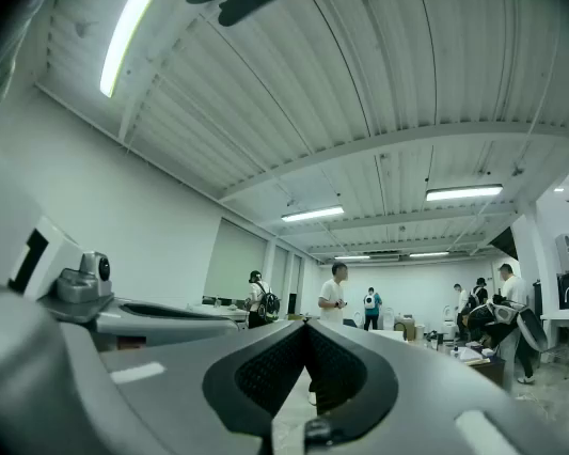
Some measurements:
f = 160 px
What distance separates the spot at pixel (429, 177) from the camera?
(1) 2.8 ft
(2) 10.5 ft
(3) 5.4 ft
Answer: 3
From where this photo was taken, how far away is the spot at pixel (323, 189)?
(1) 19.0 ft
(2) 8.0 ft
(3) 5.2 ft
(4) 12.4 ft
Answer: 2
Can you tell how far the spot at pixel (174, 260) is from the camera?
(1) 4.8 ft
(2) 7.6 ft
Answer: 2
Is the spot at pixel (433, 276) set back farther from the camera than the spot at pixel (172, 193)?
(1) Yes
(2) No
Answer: 1
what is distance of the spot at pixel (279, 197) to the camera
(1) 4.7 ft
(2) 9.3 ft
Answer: 2
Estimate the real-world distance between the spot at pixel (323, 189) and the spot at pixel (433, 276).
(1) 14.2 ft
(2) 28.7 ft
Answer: 1
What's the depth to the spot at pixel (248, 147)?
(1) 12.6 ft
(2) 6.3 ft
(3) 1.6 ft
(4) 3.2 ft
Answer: 2
